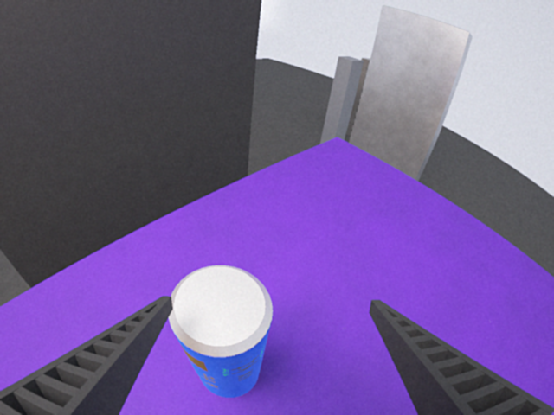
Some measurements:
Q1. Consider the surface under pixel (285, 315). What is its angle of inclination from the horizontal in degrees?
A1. 0

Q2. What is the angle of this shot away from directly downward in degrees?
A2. 49

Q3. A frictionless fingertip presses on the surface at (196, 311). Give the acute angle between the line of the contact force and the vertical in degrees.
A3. 0

